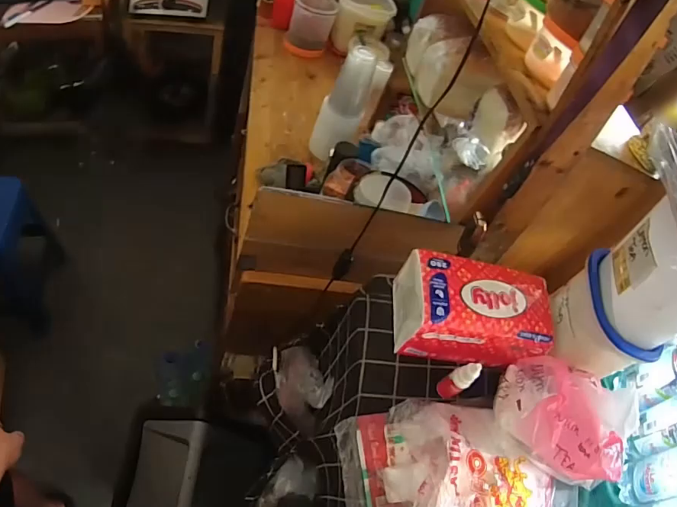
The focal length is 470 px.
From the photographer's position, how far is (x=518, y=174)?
1.778 ft

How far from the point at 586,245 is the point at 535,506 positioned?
1.659 feet

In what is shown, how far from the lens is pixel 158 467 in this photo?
823 mm

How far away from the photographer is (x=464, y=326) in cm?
49.2

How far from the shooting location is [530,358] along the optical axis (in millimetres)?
538

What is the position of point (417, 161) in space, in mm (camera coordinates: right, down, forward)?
(150, -172, 866)

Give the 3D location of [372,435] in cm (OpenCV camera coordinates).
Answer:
(4.1, 19.2, 47.6)

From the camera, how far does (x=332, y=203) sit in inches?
24.34

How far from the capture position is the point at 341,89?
0.942 m

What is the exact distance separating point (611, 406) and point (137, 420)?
899 mm

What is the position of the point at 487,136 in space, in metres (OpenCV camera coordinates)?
(0.265, -0.206, 0.778)

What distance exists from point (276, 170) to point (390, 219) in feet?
1.260

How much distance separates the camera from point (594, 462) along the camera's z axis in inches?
17.72

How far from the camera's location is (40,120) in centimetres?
174.4

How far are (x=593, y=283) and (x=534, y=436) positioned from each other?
18.3cm

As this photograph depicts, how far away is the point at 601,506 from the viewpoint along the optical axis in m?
0.505
